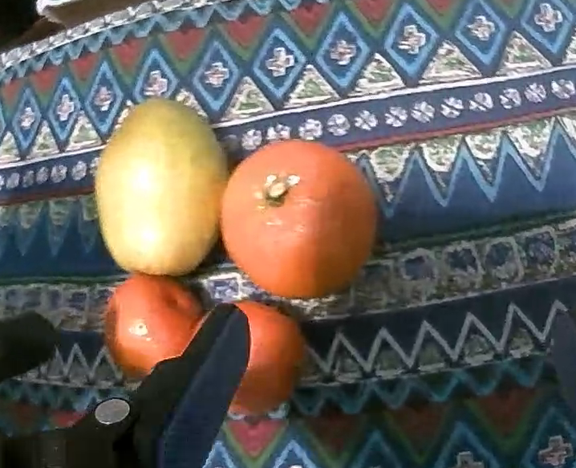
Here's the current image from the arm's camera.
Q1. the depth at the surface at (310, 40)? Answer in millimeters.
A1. 249 millimeters

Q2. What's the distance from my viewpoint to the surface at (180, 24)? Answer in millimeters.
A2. 263 millimeters

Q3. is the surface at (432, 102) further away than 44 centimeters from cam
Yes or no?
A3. No

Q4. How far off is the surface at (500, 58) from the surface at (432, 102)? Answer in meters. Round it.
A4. 0.04 meters

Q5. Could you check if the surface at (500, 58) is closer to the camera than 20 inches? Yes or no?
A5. Yes

